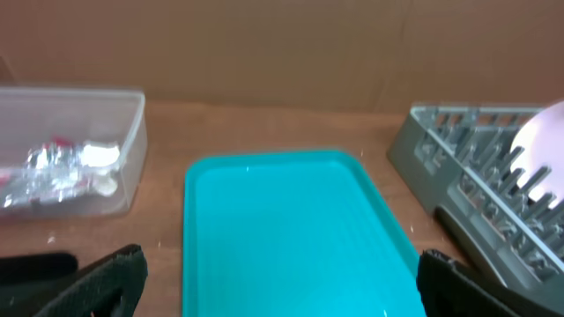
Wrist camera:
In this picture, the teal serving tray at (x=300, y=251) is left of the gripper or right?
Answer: Right
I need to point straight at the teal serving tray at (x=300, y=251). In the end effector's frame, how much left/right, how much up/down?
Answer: Right: 2.4 centimetres, down: 20.7 centimetres
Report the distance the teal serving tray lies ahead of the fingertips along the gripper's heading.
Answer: 21.9 centimetres
